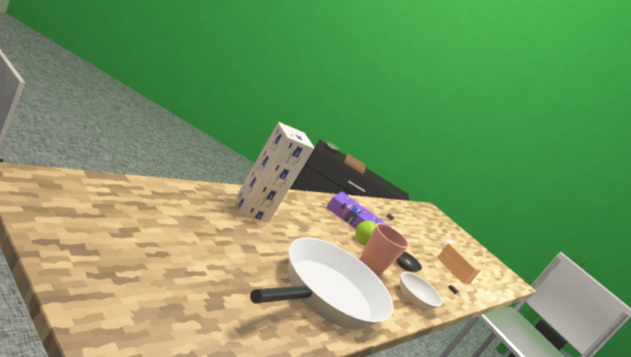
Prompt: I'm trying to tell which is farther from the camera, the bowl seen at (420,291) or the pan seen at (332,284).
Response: The bowl

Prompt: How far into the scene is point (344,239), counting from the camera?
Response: 130.6 cm

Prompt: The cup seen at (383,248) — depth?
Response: 118.1 cm

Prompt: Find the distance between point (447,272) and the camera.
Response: 149.7 cm

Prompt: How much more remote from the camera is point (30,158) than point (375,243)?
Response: 121.6 cm

